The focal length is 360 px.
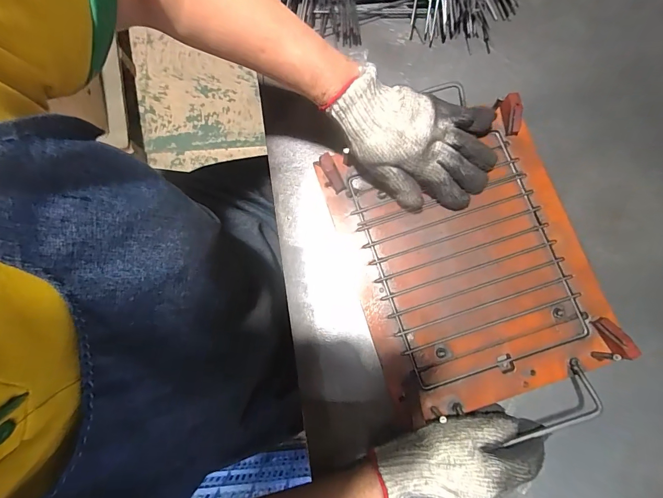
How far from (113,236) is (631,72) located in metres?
0.61

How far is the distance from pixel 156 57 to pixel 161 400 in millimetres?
1401

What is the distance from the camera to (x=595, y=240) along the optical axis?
405 millimetres

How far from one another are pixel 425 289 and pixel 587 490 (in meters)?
0.25

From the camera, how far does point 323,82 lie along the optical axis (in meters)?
0.32

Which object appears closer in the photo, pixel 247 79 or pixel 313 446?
pixel 313 446

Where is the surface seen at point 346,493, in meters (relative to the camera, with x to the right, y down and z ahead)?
(0.014, 0.215, 0.314)

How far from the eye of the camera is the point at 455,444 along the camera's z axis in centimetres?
31.4

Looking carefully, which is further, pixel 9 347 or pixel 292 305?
pixel 292 305

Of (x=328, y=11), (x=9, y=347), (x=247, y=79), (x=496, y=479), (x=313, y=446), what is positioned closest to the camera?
(x=9, y=347)

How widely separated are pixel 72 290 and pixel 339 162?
0.30m

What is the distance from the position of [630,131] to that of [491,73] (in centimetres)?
18.3

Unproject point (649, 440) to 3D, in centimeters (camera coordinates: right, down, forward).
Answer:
(31.5, 18.9, 35.2)

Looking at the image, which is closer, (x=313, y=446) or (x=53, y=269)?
(x=53, y=269)

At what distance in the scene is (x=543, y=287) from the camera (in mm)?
382

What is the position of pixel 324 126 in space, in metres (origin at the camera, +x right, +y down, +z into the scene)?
(-0.008, -0.148, 0.431)

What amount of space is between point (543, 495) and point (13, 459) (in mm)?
428

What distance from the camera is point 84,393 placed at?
0.589 feet

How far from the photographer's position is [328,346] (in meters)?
0.40

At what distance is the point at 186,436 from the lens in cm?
24.0

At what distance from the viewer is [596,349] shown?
0.37 meters

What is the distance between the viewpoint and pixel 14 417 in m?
0.15

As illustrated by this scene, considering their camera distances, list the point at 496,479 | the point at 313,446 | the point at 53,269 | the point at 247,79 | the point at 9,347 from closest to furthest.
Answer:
the point at 9,347
the point at 53,269
the point at 496,479
the point at 313,446
the point at 247,79
